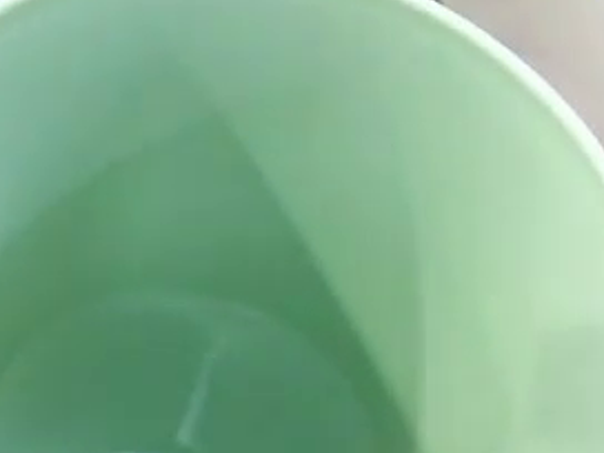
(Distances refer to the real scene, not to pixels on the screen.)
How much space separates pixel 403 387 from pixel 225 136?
0.179 ft

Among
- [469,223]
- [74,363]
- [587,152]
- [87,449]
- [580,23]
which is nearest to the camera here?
[587,152]

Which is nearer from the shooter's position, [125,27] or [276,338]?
[125,27]

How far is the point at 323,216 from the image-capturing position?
0.460 ft

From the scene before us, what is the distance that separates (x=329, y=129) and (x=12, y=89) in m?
0.050

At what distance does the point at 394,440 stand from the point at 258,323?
0.118ft

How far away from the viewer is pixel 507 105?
4.34 inches

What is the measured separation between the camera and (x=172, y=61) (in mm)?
120

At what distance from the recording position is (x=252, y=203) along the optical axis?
5.58 inches

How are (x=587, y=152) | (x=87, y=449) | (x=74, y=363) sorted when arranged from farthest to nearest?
(x=87, y=449), (x=74, y=363), (x=587, y=152)

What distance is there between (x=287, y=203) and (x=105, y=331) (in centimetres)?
4.8

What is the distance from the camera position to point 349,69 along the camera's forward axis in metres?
0.121

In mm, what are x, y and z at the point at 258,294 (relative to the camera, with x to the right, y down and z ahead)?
(-8, 13, 156)

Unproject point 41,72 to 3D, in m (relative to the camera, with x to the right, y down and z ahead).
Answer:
(-0.036, -0.022, 0.108)

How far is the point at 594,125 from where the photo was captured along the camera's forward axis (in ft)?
1.235

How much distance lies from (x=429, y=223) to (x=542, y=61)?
29.7 centimetres

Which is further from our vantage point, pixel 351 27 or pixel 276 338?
pixel 276 338

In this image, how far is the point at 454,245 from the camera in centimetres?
12.6

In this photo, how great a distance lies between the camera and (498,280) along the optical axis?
11.9 centimetres

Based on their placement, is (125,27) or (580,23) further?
(580,23)

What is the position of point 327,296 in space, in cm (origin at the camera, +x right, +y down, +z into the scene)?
(0.5, 1.3, 15.0)

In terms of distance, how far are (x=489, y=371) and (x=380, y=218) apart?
31 millimetres

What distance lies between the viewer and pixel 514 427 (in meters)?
0.112
